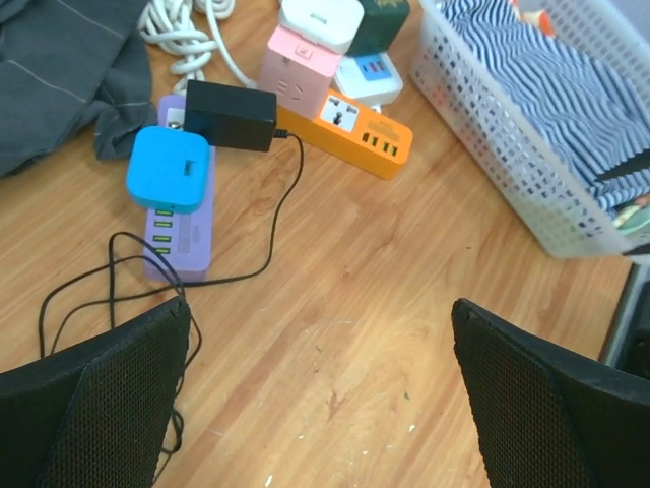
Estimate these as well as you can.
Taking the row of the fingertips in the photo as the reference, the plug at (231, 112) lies above it.
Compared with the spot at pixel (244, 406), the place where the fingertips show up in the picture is higher.
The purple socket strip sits 218 mm from the gripper's fingertips.
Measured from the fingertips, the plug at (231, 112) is 234 mm away.
